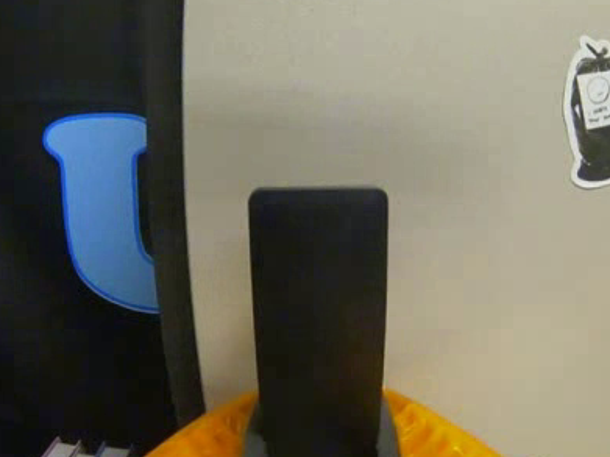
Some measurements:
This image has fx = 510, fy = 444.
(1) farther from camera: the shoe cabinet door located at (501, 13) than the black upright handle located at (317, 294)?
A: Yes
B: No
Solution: A
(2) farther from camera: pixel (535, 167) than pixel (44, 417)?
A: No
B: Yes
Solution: A
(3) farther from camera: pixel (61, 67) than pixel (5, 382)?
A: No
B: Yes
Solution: A
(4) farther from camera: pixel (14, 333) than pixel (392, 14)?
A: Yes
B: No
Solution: A
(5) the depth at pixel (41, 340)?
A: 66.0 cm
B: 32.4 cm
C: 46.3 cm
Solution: A
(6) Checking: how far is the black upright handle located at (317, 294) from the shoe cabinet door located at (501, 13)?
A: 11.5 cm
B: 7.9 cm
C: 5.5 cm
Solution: A
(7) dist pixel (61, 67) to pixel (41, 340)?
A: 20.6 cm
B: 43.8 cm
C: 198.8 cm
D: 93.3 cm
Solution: B
